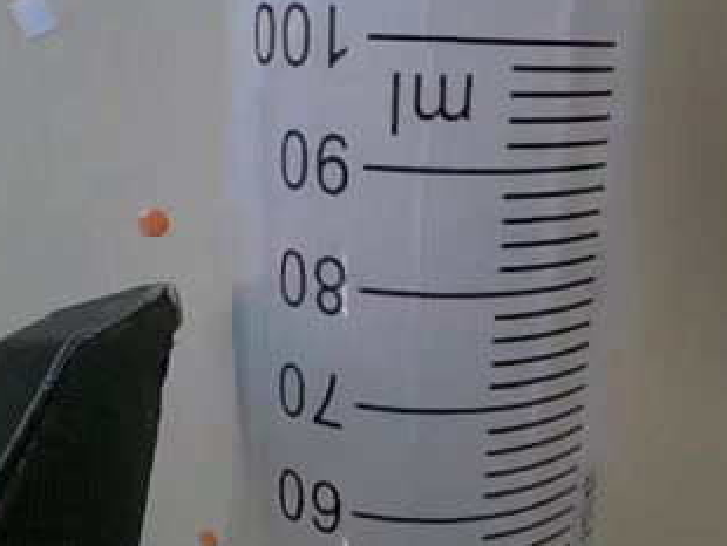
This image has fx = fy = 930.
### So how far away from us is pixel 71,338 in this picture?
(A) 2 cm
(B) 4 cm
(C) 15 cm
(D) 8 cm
D

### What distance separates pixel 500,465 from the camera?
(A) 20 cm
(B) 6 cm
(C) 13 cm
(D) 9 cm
D

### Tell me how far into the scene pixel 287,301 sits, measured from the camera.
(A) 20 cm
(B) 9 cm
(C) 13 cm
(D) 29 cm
B

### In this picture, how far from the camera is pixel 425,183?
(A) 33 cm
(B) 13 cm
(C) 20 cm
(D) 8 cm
D

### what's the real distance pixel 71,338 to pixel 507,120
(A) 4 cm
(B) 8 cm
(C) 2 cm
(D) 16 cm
A

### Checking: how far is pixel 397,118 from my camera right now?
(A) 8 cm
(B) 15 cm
A

